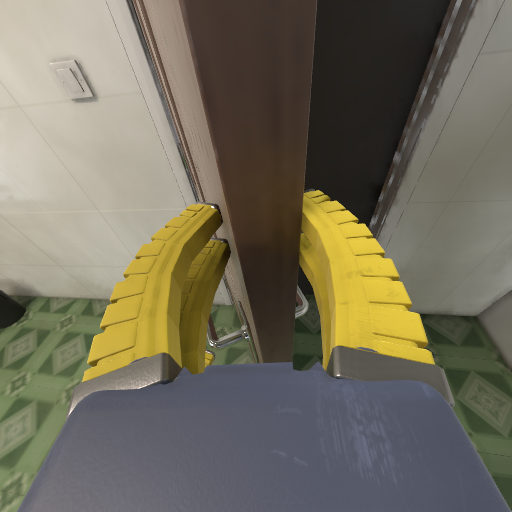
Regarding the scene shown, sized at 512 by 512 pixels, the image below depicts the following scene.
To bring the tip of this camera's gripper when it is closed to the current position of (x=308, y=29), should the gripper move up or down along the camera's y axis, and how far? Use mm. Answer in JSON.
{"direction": "up", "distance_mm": 51}

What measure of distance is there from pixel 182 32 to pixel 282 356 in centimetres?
28.1

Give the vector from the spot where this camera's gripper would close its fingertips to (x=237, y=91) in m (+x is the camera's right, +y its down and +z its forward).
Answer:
(-0.007, -0.035, -0.077)

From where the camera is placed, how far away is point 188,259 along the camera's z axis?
10.8 centimetres

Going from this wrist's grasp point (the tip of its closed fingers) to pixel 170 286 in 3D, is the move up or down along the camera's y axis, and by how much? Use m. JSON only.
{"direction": "down", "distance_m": 0.031}

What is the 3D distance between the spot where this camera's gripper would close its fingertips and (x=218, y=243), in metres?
0.030

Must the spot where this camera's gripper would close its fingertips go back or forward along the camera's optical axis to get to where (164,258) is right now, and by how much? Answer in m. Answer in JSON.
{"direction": "back", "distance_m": 0.049}

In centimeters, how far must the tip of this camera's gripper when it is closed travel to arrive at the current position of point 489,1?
79.4

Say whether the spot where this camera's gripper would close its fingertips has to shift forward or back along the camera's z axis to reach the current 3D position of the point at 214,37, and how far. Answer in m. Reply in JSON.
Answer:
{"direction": "back", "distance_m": 0.087}

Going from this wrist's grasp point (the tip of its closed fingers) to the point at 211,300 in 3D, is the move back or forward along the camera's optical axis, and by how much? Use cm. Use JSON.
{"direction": "back", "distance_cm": 2.0}

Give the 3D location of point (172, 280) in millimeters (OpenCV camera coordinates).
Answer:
(-35, 10, 89)

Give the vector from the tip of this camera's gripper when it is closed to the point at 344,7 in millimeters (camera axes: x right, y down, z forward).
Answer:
(232, -636, 410)

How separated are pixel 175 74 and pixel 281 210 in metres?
0.099

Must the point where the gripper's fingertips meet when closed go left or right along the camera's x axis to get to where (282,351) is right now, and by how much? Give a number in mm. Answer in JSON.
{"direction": "right", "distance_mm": 30}

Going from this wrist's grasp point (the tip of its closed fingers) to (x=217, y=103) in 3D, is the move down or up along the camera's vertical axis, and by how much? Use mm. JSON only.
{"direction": "up", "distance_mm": 31}

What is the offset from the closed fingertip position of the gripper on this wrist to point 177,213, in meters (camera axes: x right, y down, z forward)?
(-0.362, -0.177, 0.825)

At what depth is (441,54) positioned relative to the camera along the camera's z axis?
55.8 cm

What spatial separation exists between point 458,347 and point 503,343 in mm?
200

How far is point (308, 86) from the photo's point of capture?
0.075 m

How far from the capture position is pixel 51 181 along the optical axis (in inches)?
36.09
